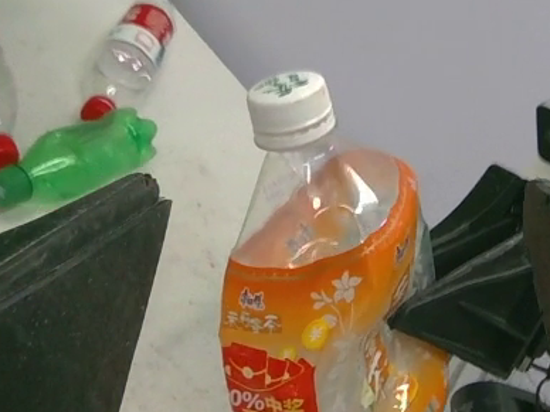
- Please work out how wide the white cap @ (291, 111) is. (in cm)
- Approximately 2.9 cm.
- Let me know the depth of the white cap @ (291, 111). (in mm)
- Depth: 215 mm.
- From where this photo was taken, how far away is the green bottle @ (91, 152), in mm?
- Its depth is about 534 mm.
